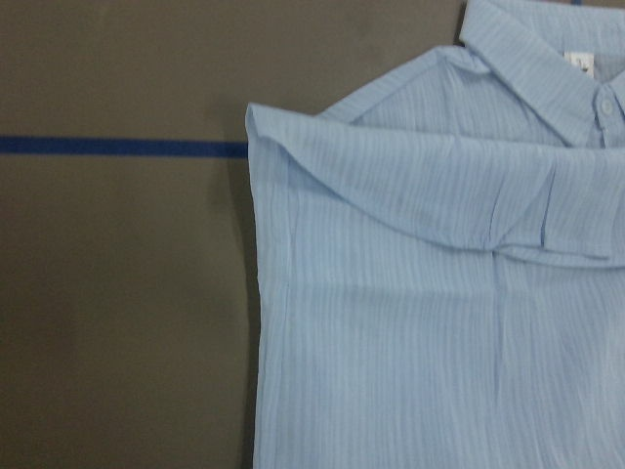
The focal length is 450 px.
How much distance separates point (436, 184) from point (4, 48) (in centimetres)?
24.8

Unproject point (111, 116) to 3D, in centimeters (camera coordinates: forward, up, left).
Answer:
(24.3, 6.4, 10.8)

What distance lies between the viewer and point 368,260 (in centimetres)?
26.5

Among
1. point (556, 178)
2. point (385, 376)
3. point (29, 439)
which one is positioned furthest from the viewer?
point (556, 178)

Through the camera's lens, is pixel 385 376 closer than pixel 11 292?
No

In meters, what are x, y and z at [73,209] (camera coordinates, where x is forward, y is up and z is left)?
(0.232, 0.014, 0.123)

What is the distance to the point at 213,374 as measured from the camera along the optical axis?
0.239 meters

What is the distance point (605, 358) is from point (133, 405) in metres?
0.292

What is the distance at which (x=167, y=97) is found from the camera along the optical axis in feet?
0.826

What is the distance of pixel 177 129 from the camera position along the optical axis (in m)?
0.251

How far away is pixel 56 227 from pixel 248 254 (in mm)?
98

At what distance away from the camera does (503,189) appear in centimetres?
28.5

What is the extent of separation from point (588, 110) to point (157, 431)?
34.9cm

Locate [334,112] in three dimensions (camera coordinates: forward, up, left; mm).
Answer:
(274, 75, -13)

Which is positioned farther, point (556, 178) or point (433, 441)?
point (556, 178)

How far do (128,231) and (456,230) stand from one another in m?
0.188

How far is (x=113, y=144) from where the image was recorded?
0.241 m

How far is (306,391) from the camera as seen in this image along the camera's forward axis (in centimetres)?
24.5

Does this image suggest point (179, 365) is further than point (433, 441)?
No

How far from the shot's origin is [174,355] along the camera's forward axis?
9.26 inches

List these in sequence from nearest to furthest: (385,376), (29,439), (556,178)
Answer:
(29,439) → (385,376) → (556,178)

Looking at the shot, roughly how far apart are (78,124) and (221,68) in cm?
8.3

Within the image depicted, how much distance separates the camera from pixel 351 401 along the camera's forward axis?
0.828 ft
